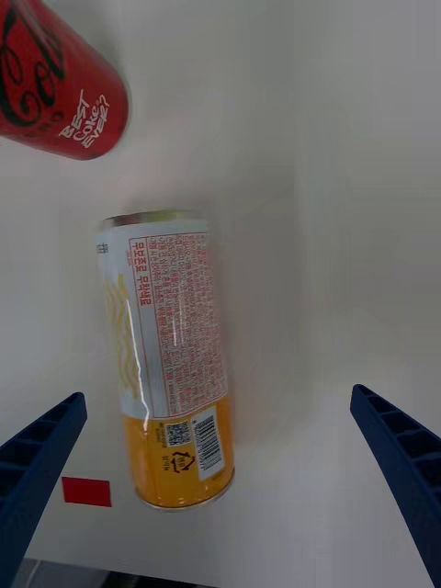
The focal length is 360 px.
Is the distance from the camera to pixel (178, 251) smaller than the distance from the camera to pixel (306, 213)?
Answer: Yes.
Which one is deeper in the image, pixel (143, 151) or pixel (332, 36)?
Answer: pixel (143, 151)
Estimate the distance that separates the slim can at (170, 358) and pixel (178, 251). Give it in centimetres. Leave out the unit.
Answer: 4.5
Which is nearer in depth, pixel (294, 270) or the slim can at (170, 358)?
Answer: slim can at (170, 358)
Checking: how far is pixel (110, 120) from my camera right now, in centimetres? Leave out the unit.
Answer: 17.3
